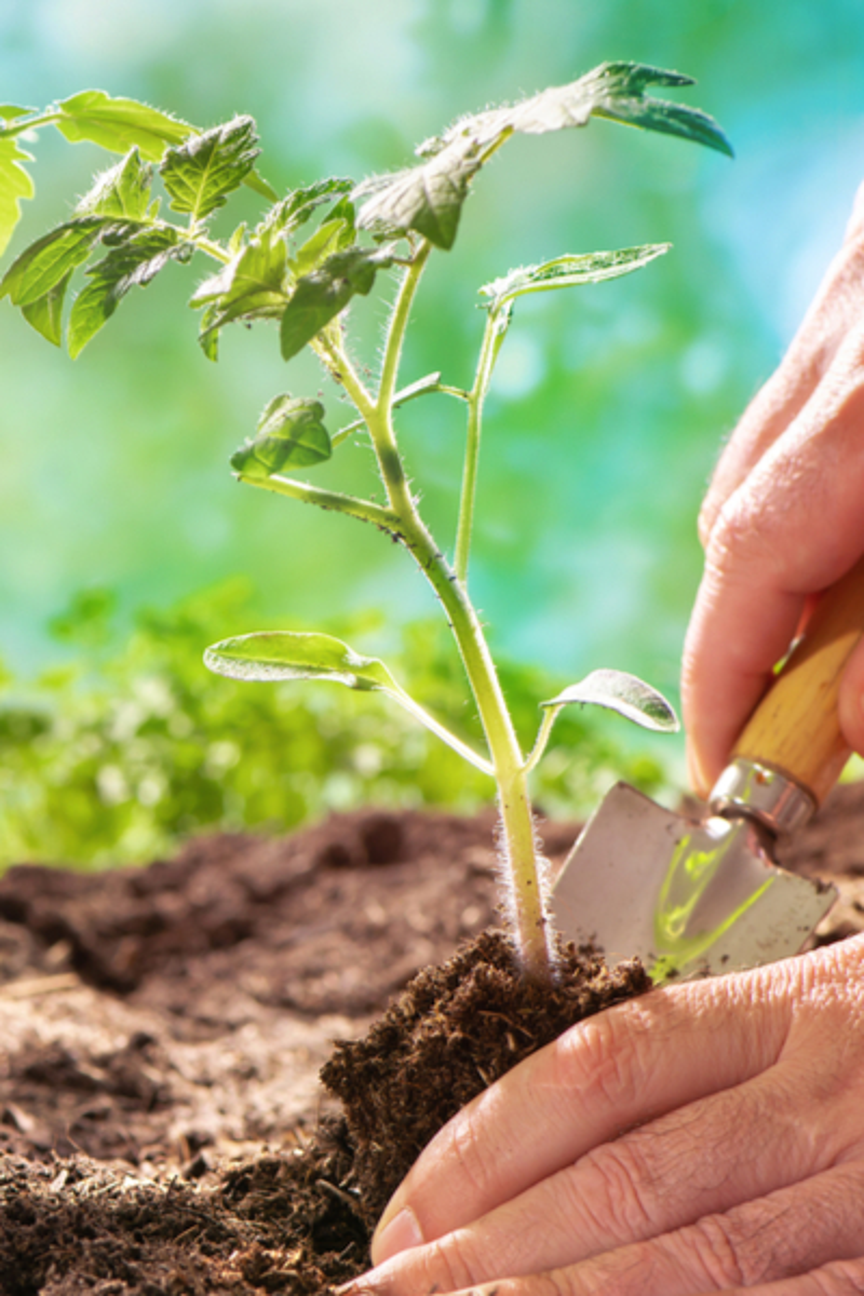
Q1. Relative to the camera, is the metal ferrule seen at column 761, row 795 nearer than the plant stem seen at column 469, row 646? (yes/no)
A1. no

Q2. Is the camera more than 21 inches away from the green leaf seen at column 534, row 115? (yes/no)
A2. no

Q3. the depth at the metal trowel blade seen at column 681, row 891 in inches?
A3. 13.5

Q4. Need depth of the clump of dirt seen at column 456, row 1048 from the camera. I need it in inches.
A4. 10.5

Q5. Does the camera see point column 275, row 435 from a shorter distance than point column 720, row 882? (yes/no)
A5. yes

